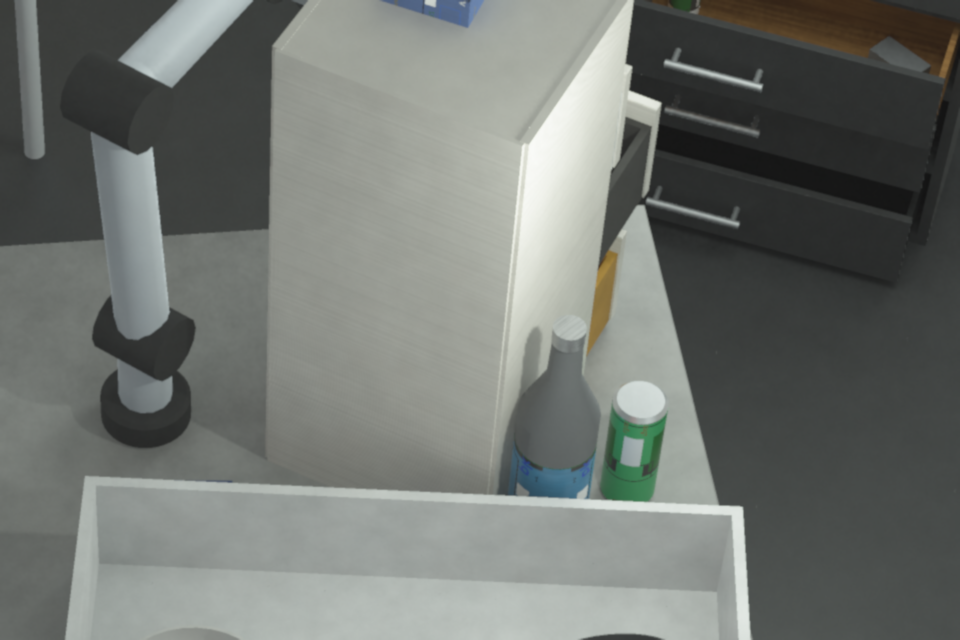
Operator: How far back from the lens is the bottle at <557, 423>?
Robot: 280 cm.
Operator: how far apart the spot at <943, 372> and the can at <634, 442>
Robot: 138 cm.
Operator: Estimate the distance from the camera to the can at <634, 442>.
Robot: 292 cm.
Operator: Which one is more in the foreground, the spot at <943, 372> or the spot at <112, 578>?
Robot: The spot at <112, 578>.
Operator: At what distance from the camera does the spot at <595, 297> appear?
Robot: 305 cm.
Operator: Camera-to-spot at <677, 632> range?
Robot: 290 cm.
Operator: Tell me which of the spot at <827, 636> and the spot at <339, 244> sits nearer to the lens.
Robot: The spot at <339, 244>.
